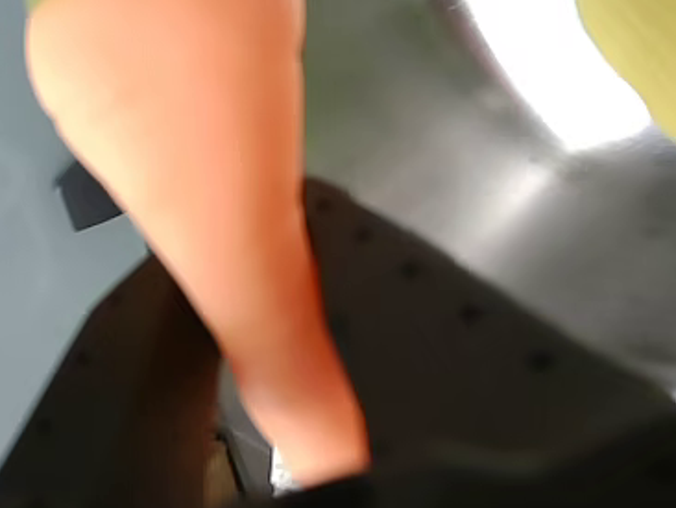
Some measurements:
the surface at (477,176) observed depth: 26.3 cm
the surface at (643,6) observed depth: 17.2 cm
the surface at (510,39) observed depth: 26.0 cm
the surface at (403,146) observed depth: 26.1 cm
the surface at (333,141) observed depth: 25.4 cm
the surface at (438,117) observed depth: 26.7 cm
